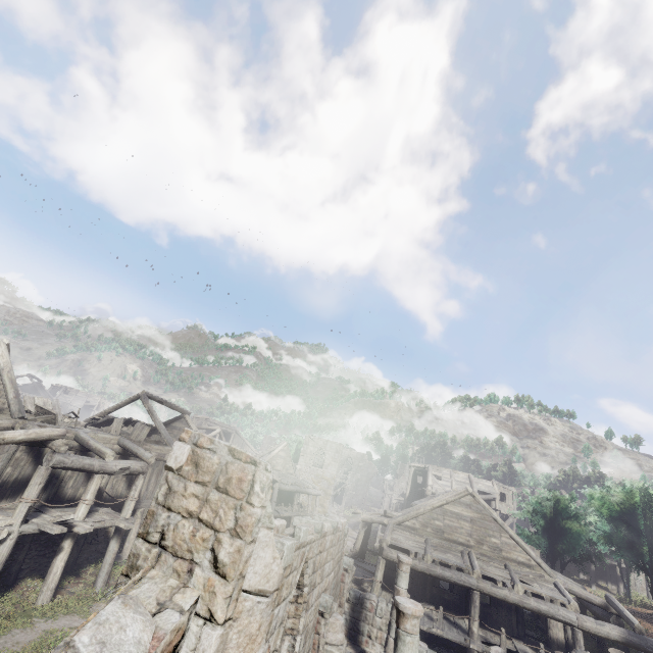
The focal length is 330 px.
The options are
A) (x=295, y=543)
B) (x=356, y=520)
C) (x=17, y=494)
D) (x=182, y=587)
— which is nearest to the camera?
(x=182, y=587)

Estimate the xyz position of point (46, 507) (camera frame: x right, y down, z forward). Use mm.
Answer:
(-11339, 7332, 13219)

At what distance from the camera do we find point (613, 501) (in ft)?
78.8

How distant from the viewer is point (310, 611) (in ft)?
28.9

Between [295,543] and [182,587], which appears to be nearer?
[182,587]

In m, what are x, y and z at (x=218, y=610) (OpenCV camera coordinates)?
(-1.07, 2.83, 3.25)

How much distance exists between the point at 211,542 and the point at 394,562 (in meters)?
17.3

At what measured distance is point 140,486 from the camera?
1538 centimetres

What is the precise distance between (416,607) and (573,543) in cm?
2648

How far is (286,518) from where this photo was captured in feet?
116

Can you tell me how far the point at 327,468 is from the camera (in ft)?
160

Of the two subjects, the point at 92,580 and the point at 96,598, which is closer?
the point at 96,598

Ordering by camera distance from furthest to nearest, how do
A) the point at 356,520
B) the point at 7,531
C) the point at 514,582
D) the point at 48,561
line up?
the point at 356,520
the point at 514,582
the point at 48,561
the point at 7,531

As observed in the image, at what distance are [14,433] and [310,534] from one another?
1057cm

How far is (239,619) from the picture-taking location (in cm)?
342

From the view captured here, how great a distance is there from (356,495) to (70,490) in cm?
6279

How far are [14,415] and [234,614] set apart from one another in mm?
15084

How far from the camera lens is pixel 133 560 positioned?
3.59m

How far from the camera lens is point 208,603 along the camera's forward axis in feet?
10.8

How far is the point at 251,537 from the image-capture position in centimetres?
356

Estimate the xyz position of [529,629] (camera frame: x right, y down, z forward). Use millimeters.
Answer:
(11505, 17185, 18547)

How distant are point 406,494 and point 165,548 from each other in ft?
137

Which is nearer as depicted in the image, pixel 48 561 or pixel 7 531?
pixel 7 531
